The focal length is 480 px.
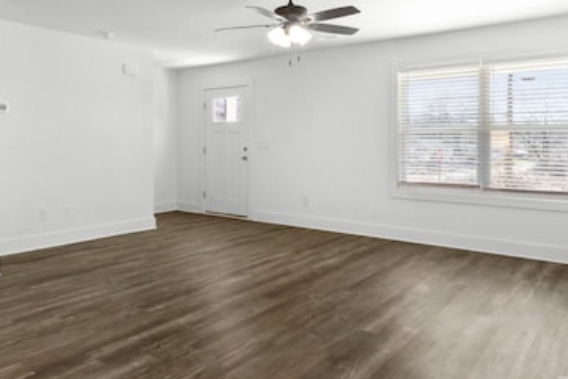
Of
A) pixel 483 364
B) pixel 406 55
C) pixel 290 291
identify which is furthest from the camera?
pixel 406 55

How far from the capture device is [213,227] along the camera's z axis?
22.9 ft

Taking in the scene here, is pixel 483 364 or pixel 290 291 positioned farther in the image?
pixel 290 291

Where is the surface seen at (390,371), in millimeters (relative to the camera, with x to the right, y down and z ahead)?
(552, 967, 2826)

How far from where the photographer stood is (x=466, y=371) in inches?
114

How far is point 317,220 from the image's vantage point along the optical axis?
706 cm

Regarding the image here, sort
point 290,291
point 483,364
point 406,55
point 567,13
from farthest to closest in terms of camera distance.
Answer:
1. point 406,55
2. point 567,13
3. point 290,291
4. point 483,364

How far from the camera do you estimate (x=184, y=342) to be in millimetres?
3034

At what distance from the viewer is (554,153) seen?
549 centimetres

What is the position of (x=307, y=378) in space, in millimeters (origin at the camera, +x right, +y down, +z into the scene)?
(102, 975, 2680)

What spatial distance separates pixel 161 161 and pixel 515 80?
5.40 metres

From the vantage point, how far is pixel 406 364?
2936 millimetres

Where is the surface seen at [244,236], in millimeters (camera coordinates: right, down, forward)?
(-548, 601, 6377)

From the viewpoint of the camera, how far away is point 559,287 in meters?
4.63

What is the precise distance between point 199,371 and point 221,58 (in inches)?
221

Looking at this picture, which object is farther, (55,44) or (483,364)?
(55,44)

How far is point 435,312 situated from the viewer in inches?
150

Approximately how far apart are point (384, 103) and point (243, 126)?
7.78 feet

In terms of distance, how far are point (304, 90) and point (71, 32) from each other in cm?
335

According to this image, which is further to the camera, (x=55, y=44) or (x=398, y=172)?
(x=398, y=172)

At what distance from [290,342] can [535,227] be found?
12.0 feet

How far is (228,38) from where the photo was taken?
5860mm

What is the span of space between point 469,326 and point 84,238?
14.2 ft
